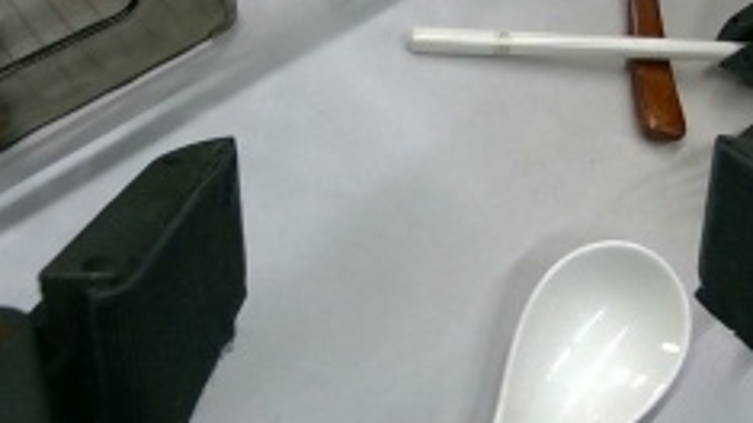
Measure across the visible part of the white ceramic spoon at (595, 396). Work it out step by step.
Real size ~ 3.8 cm
Endpoints: (506, 366), (646, 414)
Size in the image = sqrt((646 - 506)**2 + (414 - 366)**2) = 148 px
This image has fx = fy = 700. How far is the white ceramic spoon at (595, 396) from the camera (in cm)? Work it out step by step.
Depth = focal length * real size / size in the image = 700 * 3.8 / 148 = 18.0 cm
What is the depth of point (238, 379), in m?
0.18
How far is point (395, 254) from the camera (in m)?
0.21
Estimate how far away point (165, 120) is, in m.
0.22
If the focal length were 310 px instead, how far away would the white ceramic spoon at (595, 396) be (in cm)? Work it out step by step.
Depth = focal length * real size / size in the image = 310 * 3.8 / 148 = 8.0 cm
